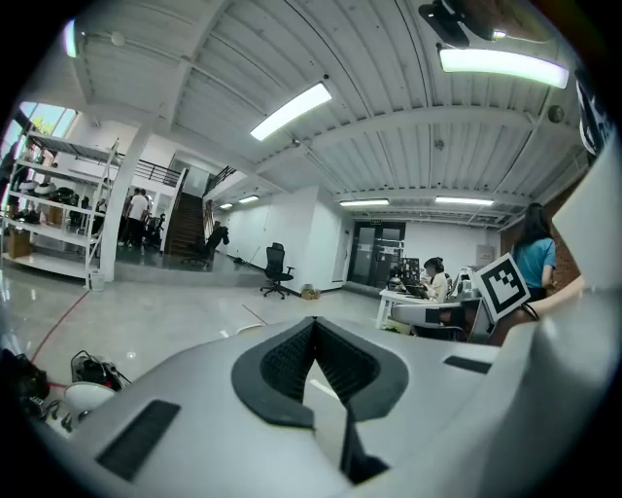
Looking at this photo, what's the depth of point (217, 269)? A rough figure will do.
Looks like 297 cm.

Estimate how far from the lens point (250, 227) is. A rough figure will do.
I'd say 501 cm.

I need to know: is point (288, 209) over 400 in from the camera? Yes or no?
No.

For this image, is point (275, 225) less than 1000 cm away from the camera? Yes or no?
Yes.

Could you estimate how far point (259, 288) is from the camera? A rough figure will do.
Roughly 329 cm.

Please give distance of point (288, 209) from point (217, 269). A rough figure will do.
approx 238 cm

